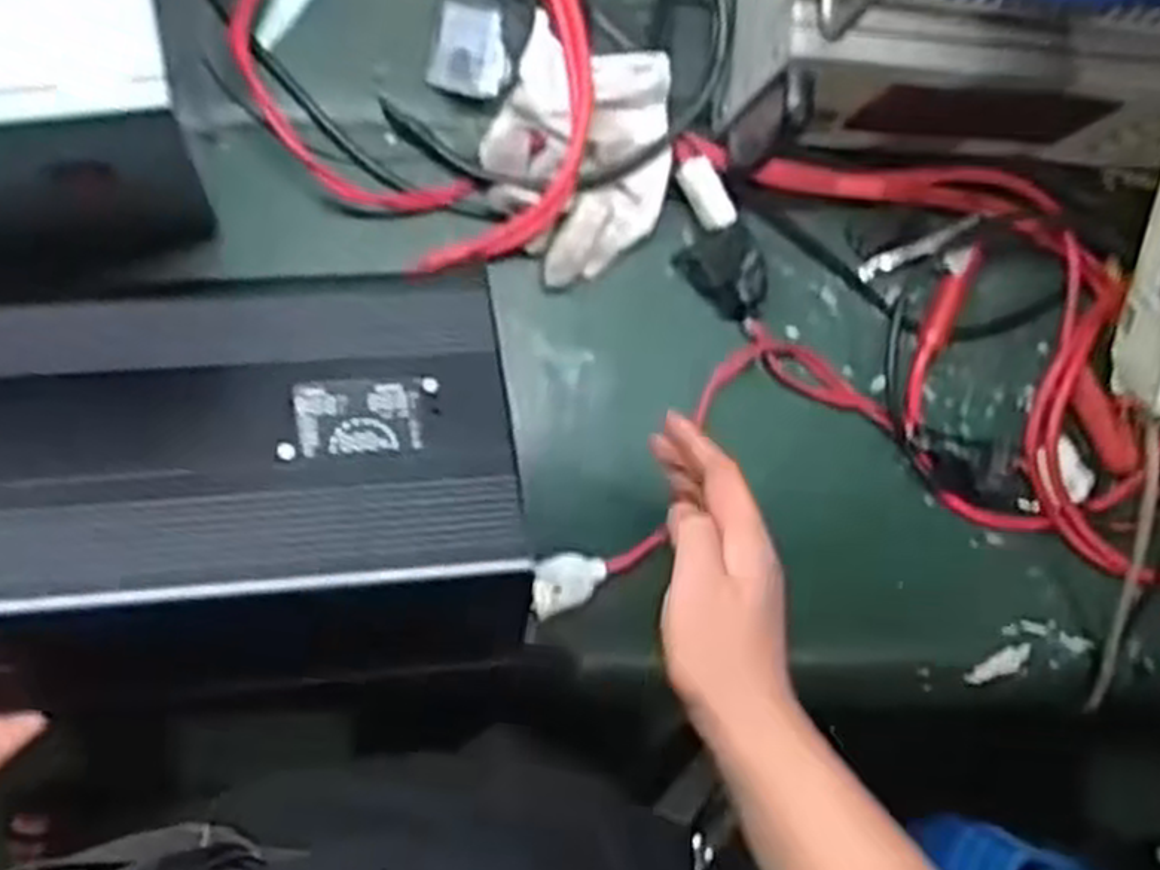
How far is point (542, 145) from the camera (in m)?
0.648
